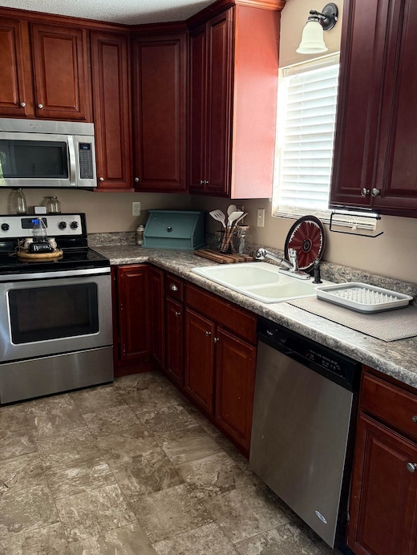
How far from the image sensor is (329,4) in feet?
8.00

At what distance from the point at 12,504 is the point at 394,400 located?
1.68 metres

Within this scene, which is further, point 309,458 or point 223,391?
point 223,391

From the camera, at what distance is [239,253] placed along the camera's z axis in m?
3.15

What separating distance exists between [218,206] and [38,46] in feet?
5.08

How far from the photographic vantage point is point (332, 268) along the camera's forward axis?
8.28 feet

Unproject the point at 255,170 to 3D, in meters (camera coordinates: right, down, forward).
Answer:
(0.28, -0.64, 2.91)

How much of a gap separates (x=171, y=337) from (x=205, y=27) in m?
1.92

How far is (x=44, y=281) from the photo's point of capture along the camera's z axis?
2.94 metres

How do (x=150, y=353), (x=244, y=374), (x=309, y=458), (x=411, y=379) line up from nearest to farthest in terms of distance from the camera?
(x=411, y=379)
(x=309, y=458)
(x=244, y=374)
(x=150, y=353)

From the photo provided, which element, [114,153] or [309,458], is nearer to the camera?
[309,458]

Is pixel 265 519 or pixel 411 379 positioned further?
pixel 265 519

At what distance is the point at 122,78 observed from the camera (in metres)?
3.31

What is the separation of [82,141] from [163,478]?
215cm

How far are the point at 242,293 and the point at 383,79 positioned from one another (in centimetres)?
105

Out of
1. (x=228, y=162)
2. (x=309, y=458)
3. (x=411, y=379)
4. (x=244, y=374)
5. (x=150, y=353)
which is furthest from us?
(x=150, y=353)

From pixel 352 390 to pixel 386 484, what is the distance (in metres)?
0.31

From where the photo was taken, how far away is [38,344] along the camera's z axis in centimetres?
299

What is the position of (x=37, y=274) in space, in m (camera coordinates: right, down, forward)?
(-1.03, -0.02, 2.91)

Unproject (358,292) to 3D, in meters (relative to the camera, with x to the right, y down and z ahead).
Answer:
(0.69, 0.07, 2.24)

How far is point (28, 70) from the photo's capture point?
119 inches

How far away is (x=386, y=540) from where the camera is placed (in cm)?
156

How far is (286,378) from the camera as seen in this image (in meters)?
1.96
